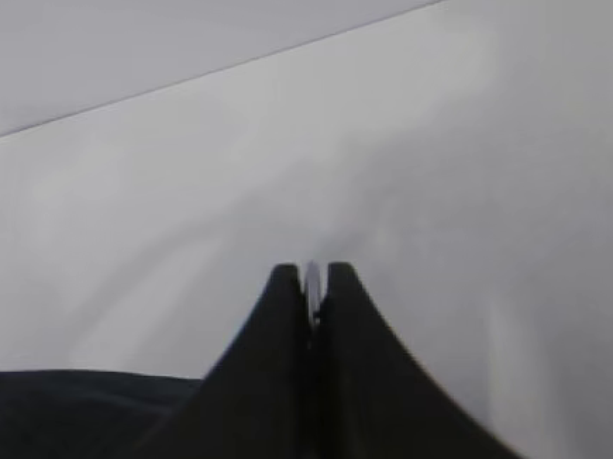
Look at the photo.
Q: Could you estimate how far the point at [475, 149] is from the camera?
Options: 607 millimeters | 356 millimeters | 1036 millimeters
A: 356 millimeters
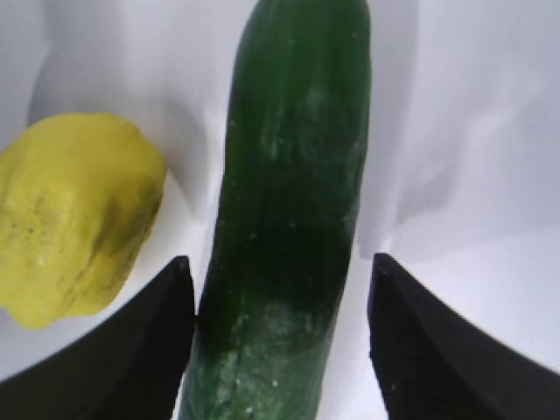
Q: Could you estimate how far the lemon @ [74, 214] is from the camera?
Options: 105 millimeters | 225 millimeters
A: 105 millimeters
